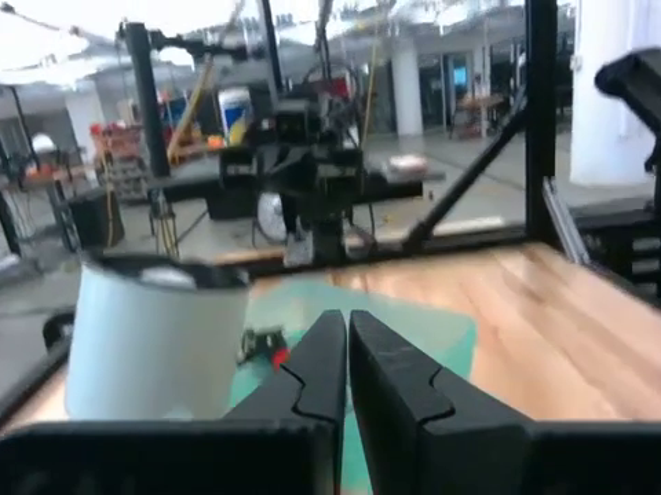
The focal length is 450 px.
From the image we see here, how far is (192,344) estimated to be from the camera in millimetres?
251

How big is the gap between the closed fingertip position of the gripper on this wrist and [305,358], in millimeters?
34

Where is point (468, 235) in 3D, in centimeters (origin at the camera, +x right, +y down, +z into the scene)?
(23.9, -2.0, 79.2)

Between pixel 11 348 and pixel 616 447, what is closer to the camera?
pixel 616 447

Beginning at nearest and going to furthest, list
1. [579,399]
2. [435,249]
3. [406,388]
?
[406,388], [579,399], [435,249]

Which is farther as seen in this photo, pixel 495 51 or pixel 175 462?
pixel 495 51

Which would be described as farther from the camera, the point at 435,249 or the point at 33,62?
the point at 33,62

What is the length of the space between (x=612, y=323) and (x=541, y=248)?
0.248 metres

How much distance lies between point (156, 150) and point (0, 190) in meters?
3.030

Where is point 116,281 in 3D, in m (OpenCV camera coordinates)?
(-0.117, 0.018, 0.235)

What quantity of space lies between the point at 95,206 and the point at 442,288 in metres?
3.398

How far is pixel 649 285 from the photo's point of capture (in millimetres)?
793

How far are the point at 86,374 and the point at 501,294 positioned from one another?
521 millimetres

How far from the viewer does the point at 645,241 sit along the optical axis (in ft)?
2.514

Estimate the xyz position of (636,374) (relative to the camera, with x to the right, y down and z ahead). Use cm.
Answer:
(28.8, 12.0, 43.2)

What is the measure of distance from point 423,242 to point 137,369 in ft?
2.026

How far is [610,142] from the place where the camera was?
3501mm

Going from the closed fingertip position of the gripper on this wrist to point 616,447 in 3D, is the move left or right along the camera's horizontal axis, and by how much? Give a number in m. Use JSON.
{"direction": "right", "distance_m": 0.019}

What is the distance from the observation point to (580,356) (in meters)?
0.467

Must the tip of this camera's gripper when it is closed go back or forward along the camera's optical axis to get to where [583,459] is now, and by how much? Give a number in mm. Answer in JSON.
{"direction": "back", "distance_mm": 74}

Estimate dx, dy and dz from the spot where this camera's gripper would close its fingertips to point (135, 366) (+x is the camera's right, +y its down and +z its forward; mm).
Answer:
(-112, 46, 129)

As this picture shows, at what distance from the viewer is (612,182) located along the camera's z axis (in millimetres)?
3591

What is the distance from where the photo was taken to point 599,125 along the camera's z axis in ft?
11.487

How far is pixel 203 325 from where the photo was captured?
0.254 m

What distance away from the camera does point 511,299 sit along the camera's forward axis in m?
0.600

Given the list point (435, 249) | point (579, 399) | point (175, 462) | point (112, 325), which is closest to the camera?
point (175, 462)

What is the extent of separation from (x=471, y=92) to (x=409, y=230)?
4.021 meters
